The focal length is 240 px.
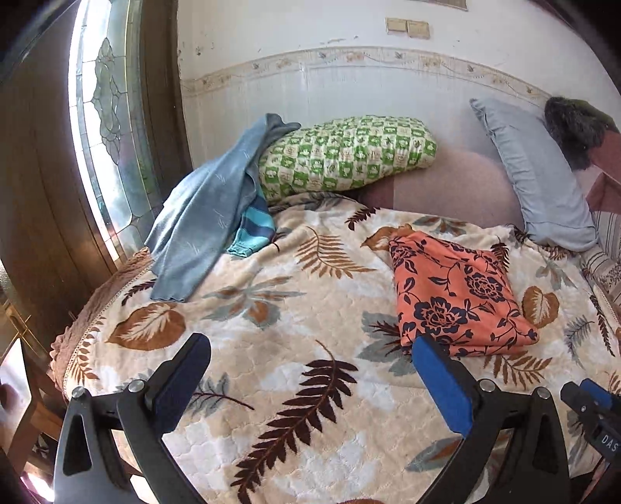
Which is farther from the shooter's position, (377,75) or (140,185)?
(140,185)

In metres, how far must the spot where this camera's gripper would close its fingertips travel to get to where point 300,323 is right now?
0.213

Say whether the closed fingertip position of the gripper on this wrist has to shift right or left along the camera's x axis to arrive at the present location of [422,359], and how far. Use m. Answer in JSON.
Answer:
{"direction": "right", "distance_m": 0.052}

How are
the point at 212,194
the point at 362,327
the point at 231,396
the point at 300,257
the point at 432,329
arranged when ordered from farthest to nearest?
the point at 212,194
the point at 300,257
the point at 362,327
the point at 432,329
the point at 231,396

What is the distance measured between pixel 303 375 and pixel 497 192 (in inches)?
28.93

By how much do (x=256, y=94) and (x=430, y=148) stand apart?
788 mm

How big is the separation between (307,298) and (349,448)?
9.43 inches

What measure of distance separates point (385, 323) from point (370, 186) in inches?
18.28

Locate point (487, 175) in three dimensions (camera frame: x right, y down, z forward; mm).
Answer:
(552, -282, 546)

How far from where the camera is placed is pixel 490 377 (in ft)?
0.751

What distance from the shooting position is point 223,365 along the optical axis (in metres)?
0.267

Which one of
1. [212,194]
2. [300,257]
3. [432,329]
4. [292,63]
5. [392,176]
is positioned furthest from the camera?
[292,63]

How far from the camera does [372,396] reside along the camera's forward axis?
0.784 ft

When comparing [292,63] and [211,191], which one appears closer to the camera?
[211,191]

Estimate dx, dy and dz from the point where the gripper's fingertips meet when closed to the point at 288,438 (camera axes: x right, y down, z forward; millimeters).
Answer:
(-22, 143, 69)

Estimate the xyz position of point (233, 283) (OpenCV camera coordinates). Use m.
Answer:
(-0.138, 0.030, 0.415)

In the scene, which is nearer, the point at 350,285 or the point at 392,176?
the point at 350,285

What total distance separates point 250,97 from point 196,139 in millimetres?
372

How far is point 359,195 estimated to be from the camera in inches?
27.40

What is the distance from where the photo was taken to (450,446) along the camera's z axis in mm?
169

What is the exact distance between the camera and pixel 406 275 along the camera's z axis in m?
0.337

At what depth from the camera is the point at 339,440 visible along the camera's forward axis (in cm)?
19.6

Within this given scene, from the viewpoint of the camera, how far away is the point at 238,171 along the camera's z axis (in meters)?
0.544

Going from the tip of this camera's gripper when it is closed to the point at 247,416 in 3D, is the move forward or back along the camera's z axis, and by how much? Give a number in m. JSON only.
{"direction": "forward", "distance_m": 0.088}

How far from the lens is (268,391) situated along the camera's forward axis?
0.245m

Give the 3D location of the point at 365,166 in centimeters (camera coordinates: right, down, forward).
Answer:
(14.4, -25.9, 56.3)

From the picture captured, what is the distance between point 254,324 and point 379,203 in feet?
1.720
